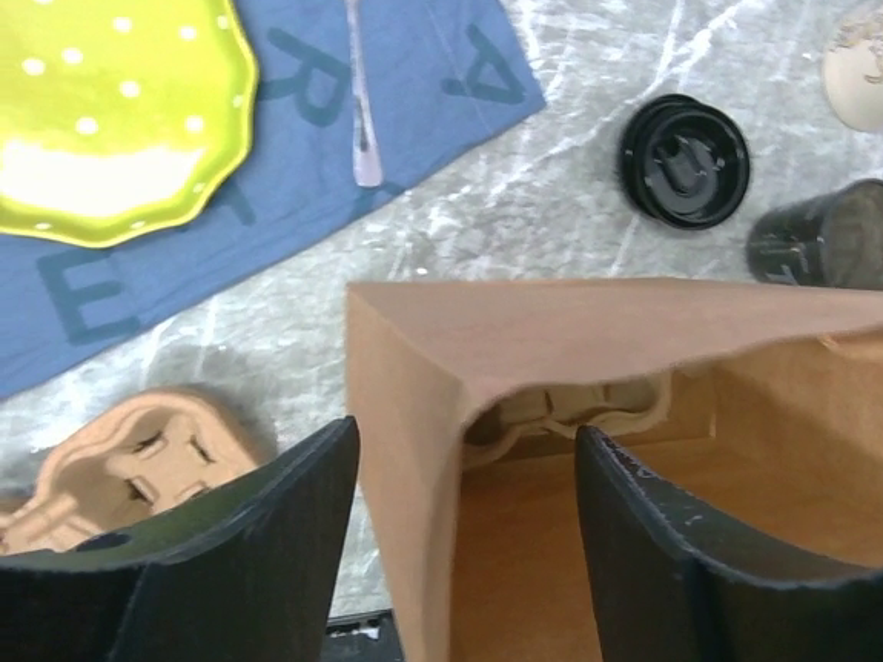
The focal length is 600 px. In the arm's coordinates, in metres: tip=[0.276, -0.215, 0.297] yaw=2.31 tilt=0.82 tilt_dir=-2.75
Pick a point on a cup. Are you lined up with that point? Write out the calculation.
Cup: pixel (848, 238)
Spot straight below the gripper: (344, 340)
Gap right in the image ~ 0.340 m
Gap up in the image ~ 0.074 m
Image right, in the arm's axes = (cos(yaw), sin(yaw)) = (cos(2.31), sin(2.31)) = (-0.674, 0.739)
Image up, in the arm's axes = (-sin(yaw), cos(yaw)) = (-0.739, -0.674)
Move = gap right * image right + gap up * image up = 0.340 * (-0.674, 0.739) + 0.074 * (-0.739, -0.674) = (-0.284, 0.201) m
Target = tip + move = (0.276, -0.215) + (-0.284, 0.201) = (-0.008, -0.014) m
Length of the move = sqrt((-0.284)**2 + 0.201**2) = 0.348 m
Lined up (within 0.02 m)? 0.348 >= 0.02, so no
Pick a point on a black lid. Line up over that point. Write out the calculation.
Black lid: pixel (684, 169)
Spot straight below the gripper: (344, 340)
Gap right in the image ~ 0.245 m
Gap up in the image ~ 0.127 m
Image right, in the arm's axes = (cos(yaw), sin(yaw)) = (cos(2.31), sin(2.31)) = (-0.674, 0.739)
Image up, in the arm's axes = (-sin(yaw), cos(yaw)) = (-0.739, -0.674)
Move = gap right * image right + gap up * image up = 0.245 * (-0.674, 0.739) + 0.127 * (-0.739, -0.674) = (-0.259, 0.095) m
Target = tip + move = (0.276, -0.215) + (-0.259, 0.095) = (0.017, -0.120) m
Length of the move = sqrt((-0.259)**2 + 0.095**2) = 0.276 m
Lined up before moving (within 0.02 m)? 0.276 >= 0.02, so no
